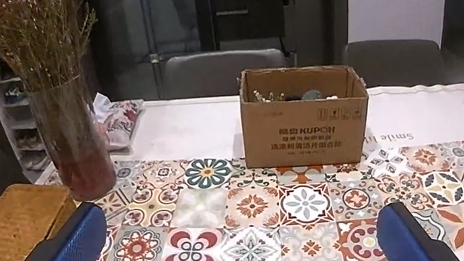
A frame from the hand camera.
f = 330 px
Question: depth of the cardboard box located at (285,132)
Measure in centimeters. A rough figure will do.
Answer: Around 61 cm.

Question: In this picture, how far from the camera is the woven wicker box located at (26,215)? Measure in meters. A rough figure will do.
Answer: That's 0.43 m.

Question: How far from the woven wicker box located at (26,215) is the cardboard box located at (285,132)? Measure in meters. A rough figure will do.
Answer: Just about 0.48 m.

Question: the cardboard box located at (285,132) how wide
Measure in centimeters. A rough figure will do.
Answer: About 23 cm across.

